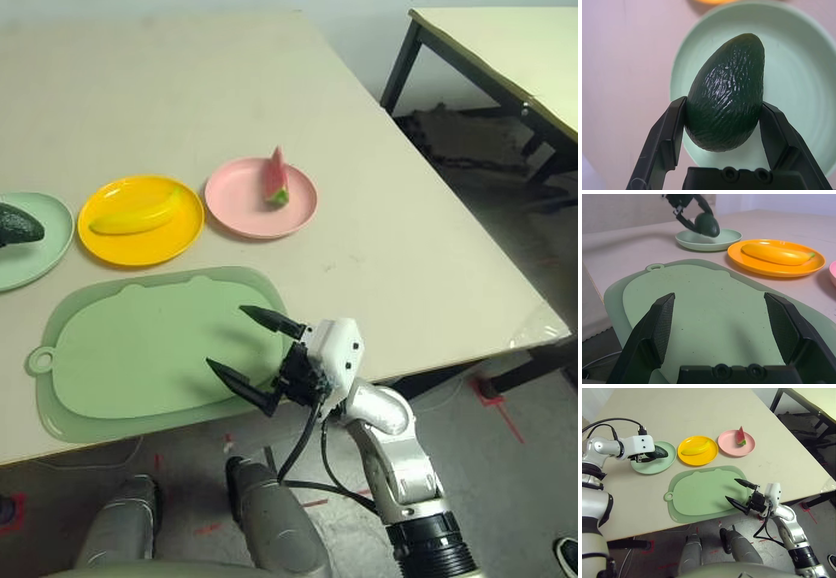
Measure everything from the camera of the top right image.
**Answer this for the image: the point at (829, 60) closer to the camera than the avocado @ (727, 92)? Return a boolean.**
False

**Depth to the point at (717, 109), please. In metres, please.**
I'd estimate 0.093 m.

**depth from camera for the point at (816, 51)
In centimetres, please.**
It's roughly 12.6 cm from the lens.

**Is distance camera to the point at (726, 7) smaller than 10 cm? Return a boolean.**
False

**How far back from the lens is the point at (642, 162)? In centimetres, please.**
Its depth is about 6.9 cm.

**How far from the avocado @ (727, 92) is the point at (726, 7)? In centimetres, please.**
Close to 10.1 cm.

